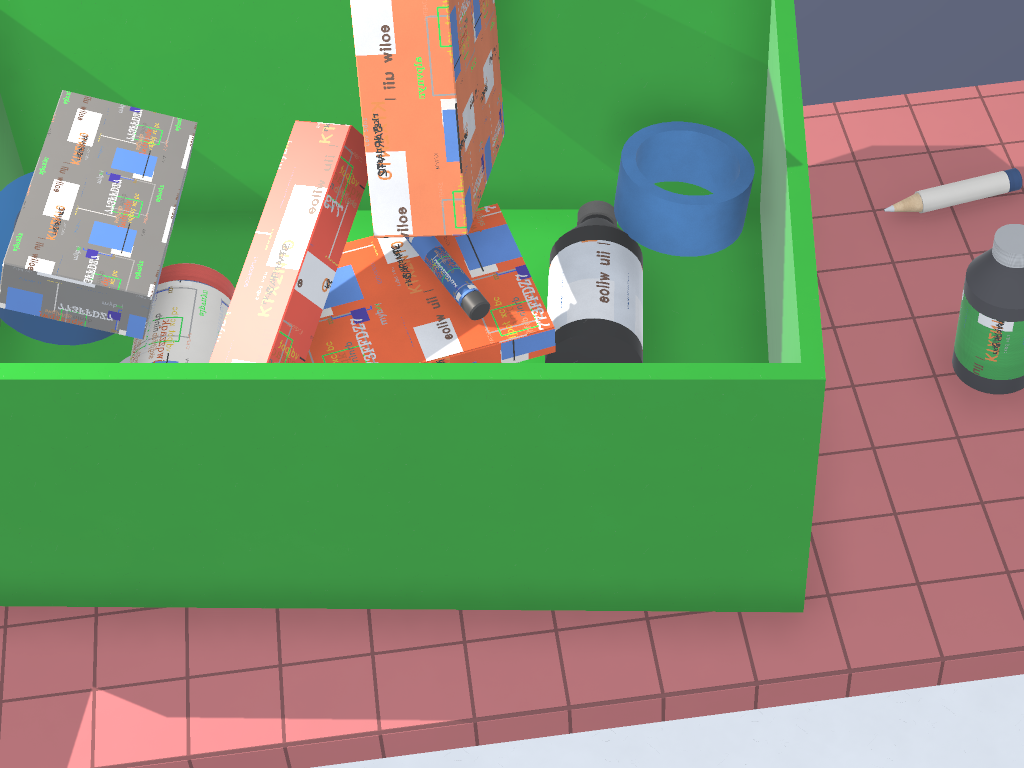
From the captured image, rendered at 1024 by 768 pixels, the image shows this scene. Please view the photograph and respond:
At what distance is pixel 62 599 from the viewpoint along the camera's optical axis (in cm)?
132.6

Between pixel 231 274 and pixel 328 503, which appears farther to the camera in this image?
pixel 231 274

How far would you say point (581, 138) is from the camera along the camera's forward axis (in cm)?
151.9

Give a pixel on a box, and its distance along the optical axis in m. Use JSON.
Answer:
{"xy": [295, 247], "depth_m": 1.250}

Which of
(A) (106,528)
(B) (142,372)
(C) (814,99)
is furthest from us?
(C) (814,99)

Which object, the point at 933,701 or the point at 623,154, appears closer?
the point at 623,154

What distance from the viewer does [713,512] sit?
123.0cm

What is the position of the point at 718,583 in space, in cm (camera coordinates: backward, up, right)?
(-128.2, -12.7, 13.2)

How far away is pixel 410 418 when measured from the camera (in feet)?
3.870

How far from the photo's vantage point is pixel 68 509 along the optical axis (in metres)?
1.257

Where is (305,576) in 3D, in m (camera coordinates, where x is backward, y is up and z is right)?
(-1.296, -0.124, -0.133)

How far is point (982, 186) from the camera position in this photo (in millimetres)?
1549

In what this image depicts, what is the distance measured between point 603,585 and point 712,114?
400mm

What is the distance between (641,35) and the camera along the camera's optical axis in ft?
4.745

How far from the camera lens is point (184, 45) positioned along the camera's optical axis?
4.828ft

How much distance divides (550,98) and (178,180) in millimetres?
308

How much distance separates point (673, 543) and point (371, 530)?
189 mm

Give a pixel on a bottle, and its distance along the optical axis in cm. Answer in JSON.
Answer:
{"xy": [596, 291], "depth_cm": 140.9}

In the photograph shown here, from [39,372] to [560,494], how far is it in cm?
31.9
